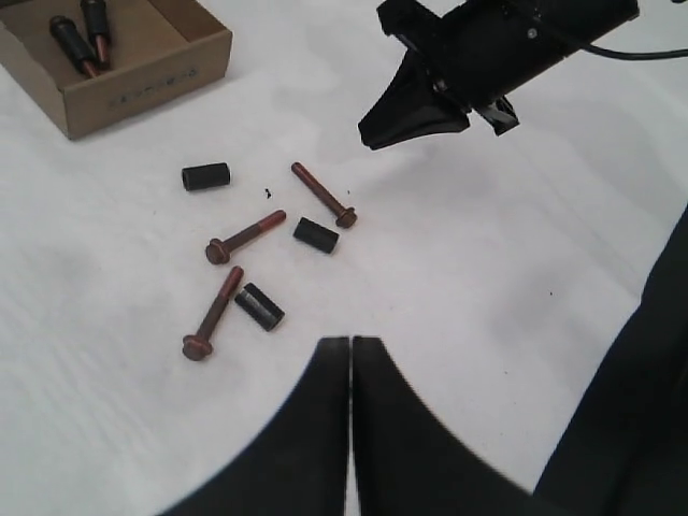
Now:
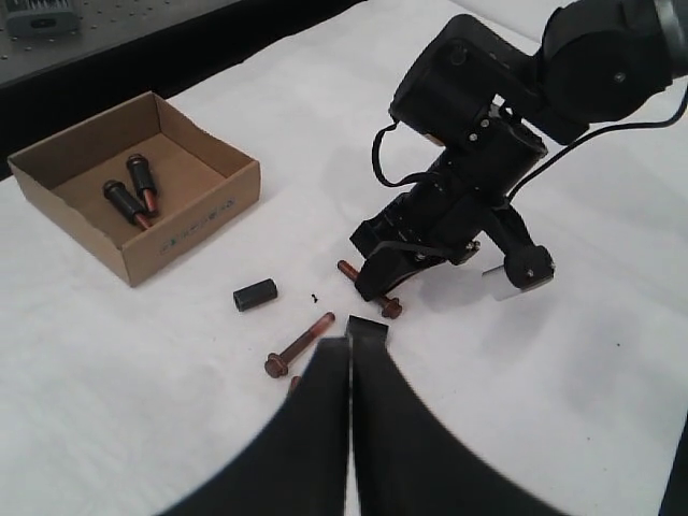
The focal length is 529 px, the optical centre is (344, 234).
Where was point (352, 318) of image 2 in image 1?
[303, 221]
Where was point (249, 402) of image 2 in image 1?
[183, 283]
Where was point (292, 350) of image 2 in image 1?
[237, 240]
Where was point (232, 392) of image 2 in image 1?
[166, 270]
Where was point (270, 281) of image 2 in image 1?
[224, 165]
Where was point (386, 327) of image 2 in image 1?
[336, 235]
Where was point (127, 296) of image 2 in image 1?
[63, 147]
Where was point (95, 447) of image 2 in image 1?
[7, 298]
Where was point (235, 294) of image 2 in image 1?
[185, 171]
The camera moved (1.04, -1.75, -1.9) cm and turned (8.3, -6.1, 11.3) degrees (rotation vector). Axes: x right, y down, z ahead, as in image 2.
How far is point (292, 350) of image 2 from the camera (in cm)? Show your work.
Match in image 1: (237, 240)
Lens distortion: small
With the camera's turn undone = (237, 240) rotated by (-8.3, 6.1, -11.3) degrees = (304, 332)
Parallax in y = 332 - 350 = -18 px
Pixels from centre = 332 - 234 = 98 px
Depth = (focal length * move down - pixels from centre * move ahead) / parallax = (529 * (-1.75) - 98 * (-1.9)) / (-18) = (-925.75 - (-186.2)) / (-18) = -739.55 / (-18) = 41.1 cm
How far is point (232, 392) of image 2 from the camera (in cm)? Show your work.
Match in image 1: (166, 270)
Lens distortion: small
With the camera's turn undone = (166, 270) rotated by (-8.3, 6.1, -11.3) degrees = (241, 375)
Parallax in y = 375 - 392 = -17 px
Pixels from centre = 375 - 234 = 141 px
Depth = (focal length * move down - pixels from centre * move ahead) / parallax = (529 * (-1.75) - 141 * (-1.9)) / (-17) = (-925.75 - (-267.9)) / (-17) = -657.85 / (-17) = 38.7 cm
